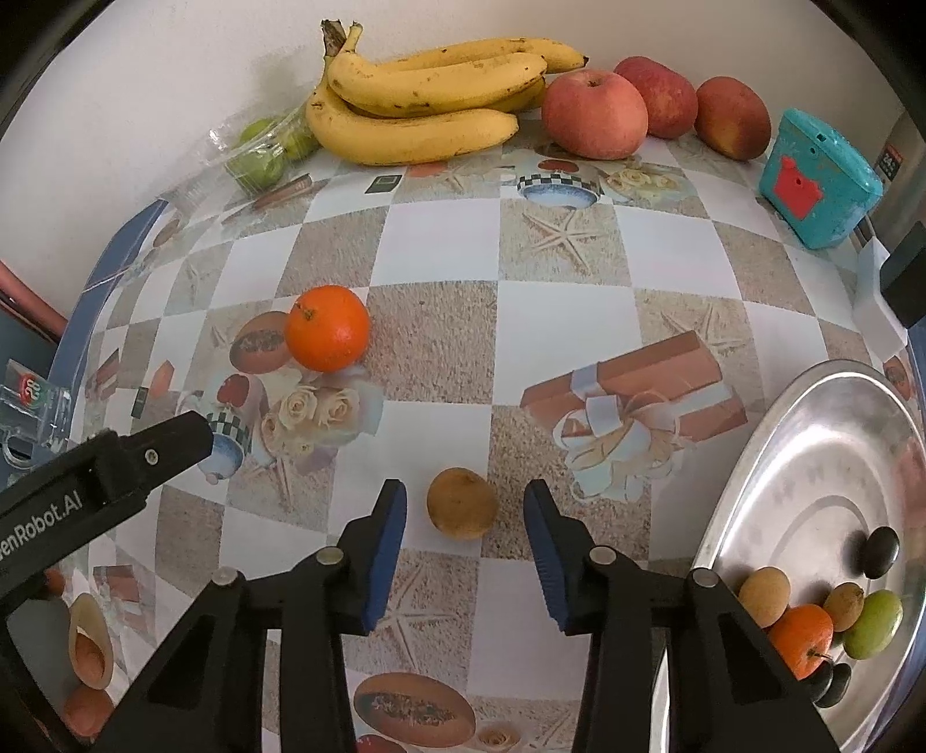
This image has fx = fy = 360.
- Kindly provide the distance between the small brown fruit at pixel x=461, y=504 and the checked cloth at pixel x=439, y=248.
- The 3D distance between the small brown fruit and the checked cloth comes to 13.1 centimeters.
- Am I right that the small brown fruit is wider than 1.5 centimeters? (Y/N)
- Y.
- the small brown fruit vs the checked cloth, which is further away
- As for the small brown fruit and the checked cloth, the farther away is the checked cloth.
